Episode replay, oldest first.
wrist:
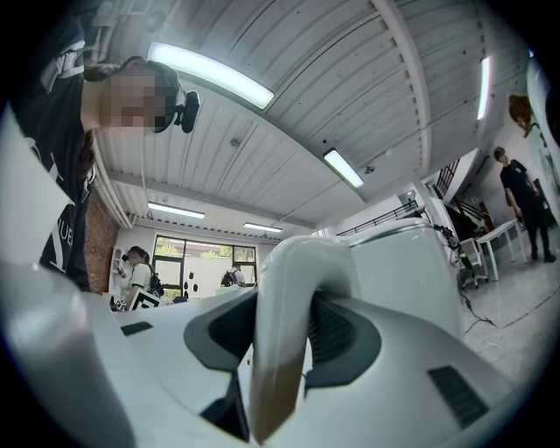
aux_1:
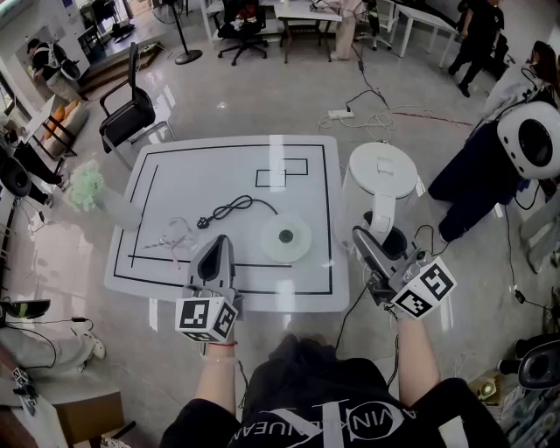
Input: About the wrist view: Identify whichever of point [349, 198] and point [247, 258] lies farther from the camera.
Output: point [247, 258]
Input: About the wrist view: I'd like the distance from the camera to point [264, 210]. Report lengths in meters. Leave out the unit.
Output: 3.38
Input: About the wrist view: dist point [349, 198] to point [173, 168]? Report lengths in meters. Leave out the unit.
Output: 3.94
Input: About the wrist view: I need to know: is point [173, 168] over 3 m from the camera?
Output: nope
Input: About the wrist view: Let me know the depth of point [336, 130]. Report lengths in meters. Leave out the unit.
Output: 1.62
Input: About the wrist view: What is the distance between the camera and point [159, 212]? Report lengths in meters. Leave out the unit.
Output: 2.81
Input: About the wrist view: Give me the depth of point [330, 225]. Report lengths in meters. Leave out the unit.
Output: 4.18
